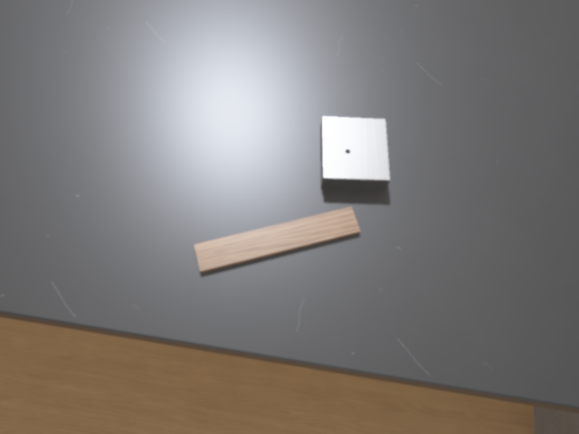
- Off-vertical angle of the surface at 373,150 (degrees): 90
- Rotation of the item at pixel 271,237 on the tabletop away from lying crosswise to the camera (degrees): 16
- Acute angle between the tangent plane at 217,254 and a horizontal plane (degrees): 0
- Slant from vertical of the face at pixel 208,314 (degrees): 90
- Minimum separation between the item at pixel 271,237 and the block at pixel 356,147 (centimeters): 2.1
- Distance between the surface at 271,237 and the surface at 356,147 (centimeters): 11.9
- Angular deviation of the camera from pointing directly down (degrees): 23
